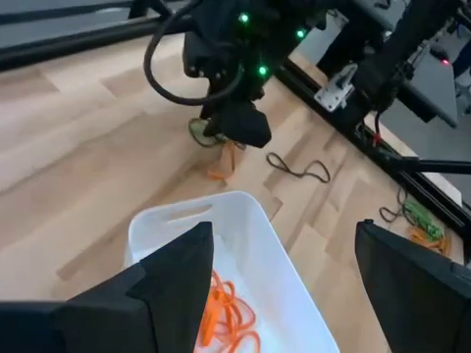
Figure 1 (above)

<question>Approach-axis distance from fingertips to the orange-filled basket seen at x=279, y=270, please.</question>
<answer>17.5 cm</answer>
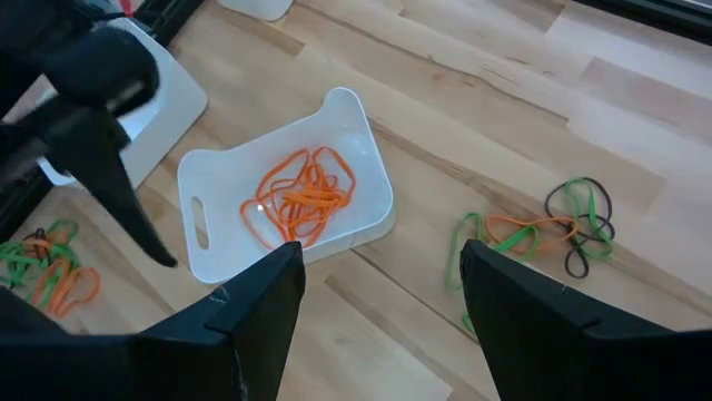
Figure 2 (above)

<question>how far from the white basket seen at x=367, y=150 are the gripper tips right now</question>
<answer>30.0 cm</answer>
